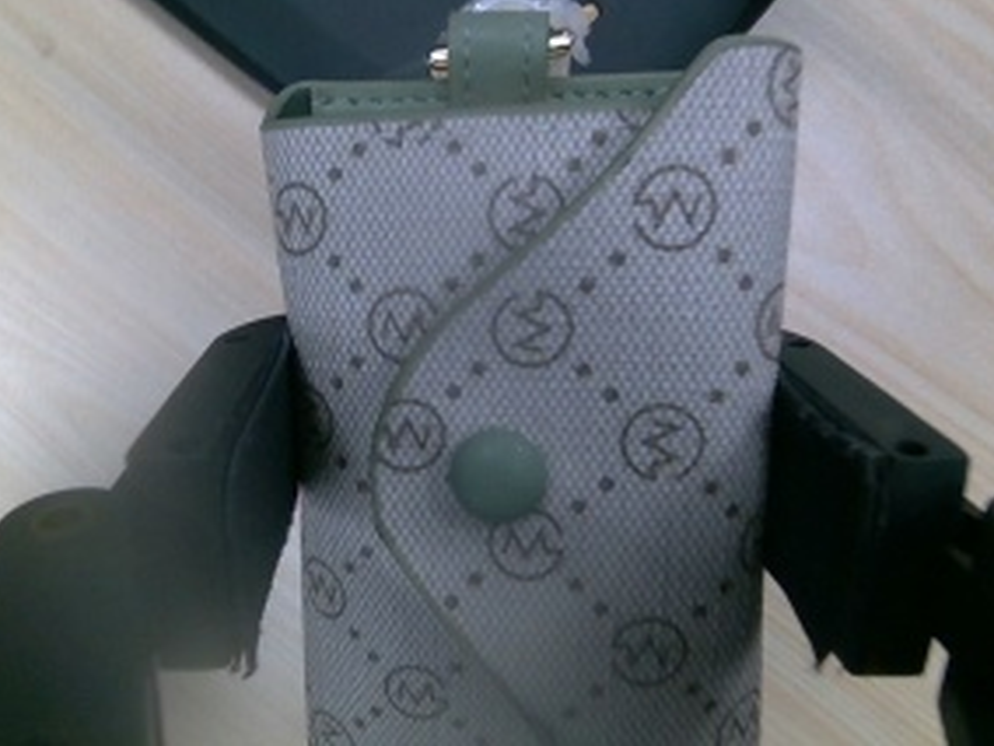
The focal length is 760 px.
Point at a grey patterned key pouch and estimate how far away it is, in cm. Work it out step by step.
Position in the image: (530, 218)
Endpoints: (306, 380), (771, 380)
Size in pixels = 771 - 306 = 465 px
True size ~ 4.8 cm
Distance = focal length * true size / size in pixels = 760 * 4.8 / 465 = 7.8 cm
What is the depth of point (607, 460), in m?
0.076
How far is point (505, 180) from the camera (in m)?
0.073
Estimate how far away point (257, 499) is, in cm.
7.6
